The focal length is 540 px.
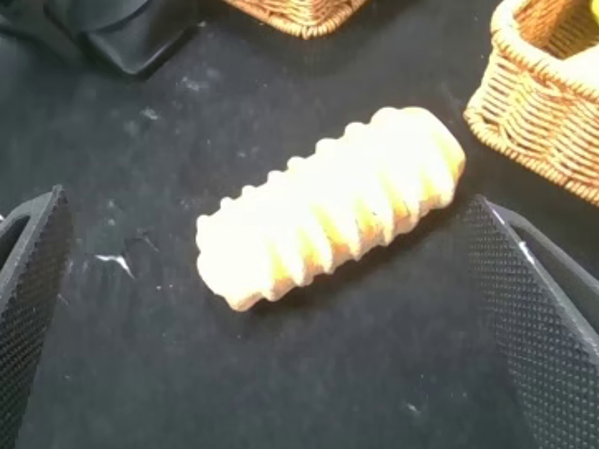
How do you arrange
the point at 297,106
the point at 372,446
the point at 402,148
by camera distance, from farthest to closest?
the point at 297,106
the point at 402,148
the point at 372,446

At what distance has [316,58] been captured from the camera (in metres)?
0.359

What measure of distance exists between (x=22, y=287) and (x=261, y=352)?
7.17 inches

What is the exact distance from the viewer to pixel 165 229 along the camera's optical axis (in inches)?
12.01

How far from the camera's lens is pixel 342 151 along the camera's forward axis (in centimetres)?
29.9

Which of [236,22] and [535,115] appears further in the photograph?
[236,22]

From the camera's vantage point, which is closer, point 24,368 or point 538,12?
point 24,368

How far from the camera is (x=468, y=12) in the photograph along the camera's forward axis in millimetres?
369

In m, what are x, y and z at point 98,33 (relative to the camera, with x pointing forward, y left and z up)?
(0.357, 0.138, 0.131)

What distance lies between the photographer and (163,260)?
0.295 metres

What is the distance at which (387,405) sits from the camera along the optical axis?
0.826 ft

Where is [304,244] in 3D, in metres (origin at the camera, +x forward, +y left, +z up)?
(0.261, -0.002, -0.010)

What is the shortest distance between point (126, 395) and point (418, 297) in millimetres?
154

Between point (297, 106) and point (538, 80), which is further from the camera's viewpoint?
point (297, 106)

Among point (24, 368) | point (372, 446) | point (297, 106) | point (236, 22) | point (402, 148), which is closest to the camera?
point (24, 368)

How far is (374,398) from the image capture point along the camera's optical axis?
0.254 m

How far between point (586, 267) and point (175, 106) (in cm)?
25.0

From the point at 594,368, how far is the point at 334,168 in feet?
0.721

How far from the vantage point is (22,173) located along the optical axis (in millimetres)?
333

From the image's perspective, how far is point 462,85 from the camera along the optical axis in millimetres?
340

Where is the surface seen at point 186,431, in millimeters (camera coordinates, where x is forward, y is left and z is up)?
(250, 54, -99)

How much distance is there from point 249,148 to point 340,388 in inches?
5.96

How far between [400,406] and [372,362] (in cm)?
2.3
